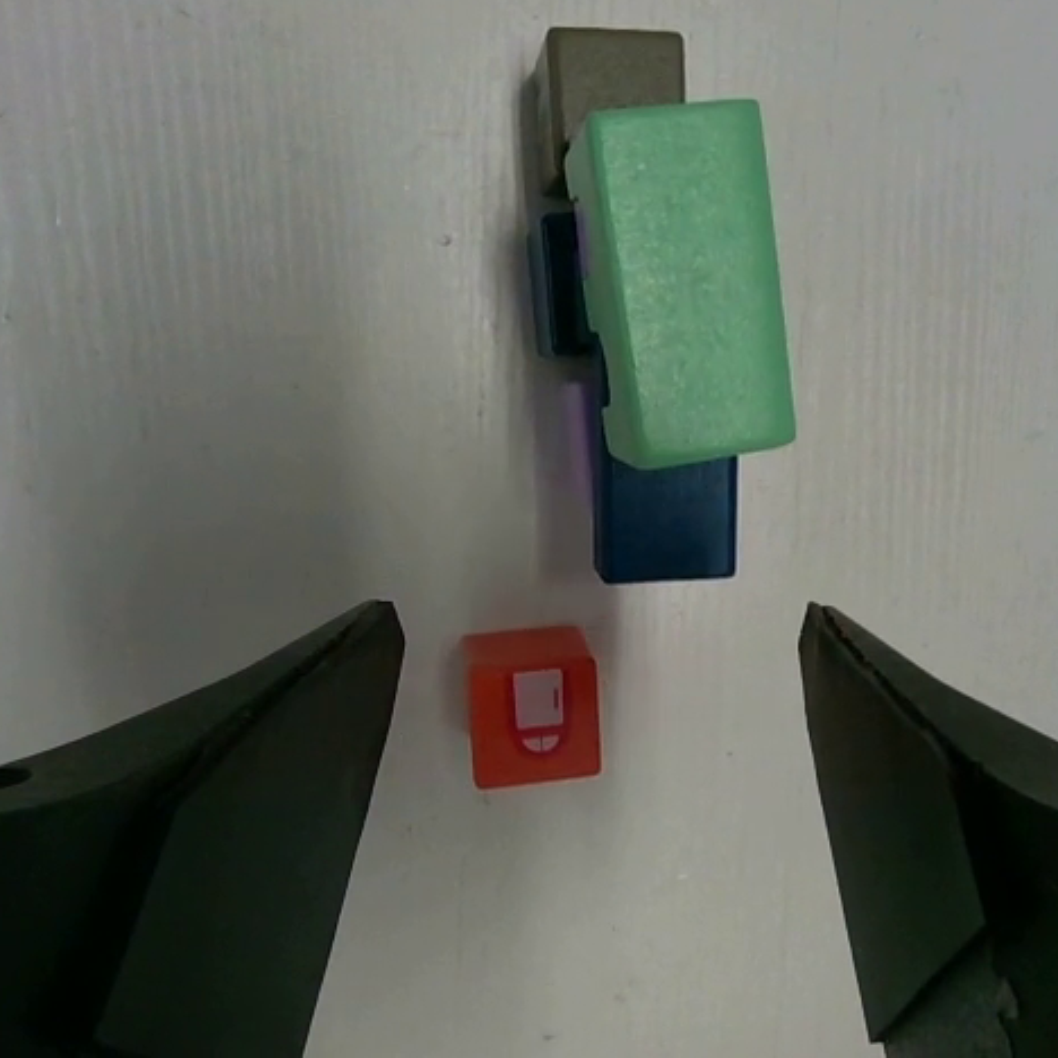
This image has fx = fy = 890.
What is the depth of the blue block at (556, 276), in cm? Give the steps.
Actual size ≈ 3.0 cm
Opposite edges: (547, 215), (568, 356)
Apparent size = √((568 - 547)² + (356 - 215)²) = 143 px
Depth = focal length × actual size / apparent size = 890 × 3.0 / 143 = 18.7 cm
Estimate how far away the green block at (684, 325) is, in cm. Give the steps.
Actual size ≈ 5.8 cm
Opposite edges: (659, 106), (700, 459)
Apparent size = √((700 - 659)² + (459 - 106)²) = 355 px
Depth = focal length × actual size / apparent size = 890 × 5.8 / 355 = 14.5 cm
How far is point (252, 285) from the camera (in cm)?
20.2
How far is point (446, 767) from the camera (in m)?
0.23
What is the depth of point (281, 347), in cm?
20.6
